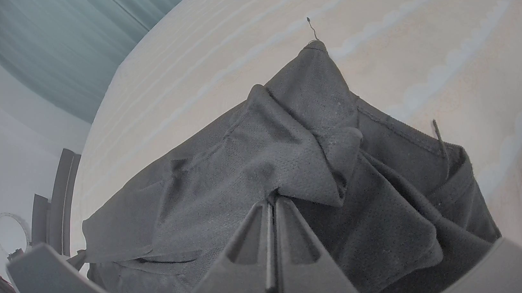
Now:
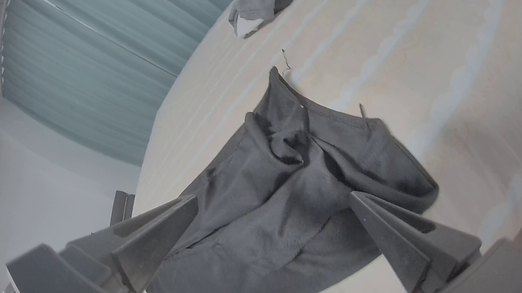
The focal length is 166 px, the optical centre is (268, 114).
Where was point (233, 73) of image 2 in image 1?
[225, 33]
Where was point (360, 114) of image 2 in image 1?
[433, 134]
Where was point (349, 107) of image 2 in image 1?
[416, 121]
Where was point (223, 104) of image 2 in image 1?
[204, 70]
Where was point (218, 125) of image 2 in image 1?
[193, 96]
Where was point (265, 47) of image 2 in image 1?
[279, 11]
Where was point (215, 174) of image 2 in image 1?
[184, 170]
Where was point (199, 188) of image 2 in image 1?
[154, 184]
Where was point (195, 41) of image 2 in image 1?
out of view
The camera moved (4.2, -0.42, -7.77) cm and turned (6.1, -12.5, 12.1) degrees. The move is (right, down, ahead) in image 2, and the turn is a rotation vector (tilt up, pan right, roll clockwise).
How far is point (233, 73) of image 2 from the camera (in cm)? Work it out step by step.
Match in image 1: (225, 33)
Lens distortion: too large to triangulate
Estimated depth: about 37.2 cm
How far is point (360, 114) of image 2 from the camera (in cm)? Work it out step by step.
Match in image 1: (433, 134)
Lens distortion: too large to triangulate
Estimated depth: about 13.3 cm
